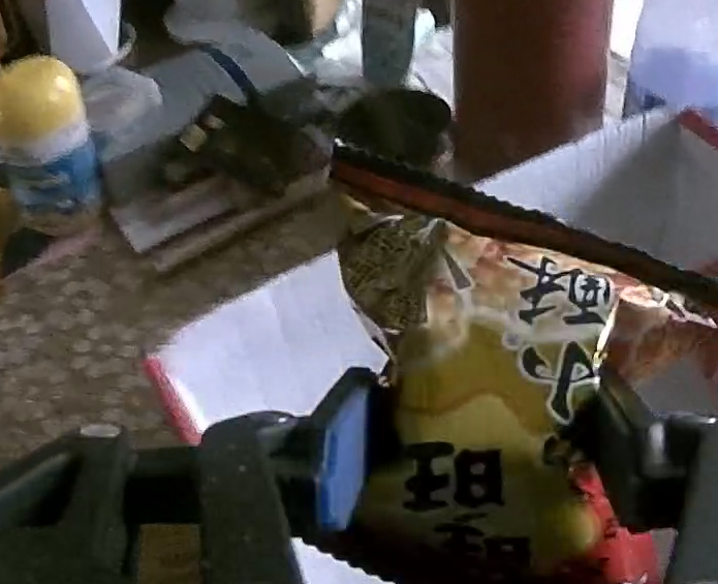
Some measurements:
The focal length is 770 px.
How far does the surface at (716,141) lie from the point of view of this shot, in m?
0.330 m

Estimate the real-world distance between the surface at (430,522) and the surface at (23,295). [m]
0.391 m

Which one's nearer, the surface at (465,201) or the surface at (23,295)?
the surface at (465,201)

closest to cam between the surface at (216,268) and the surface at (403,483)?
the surface at (403,483)

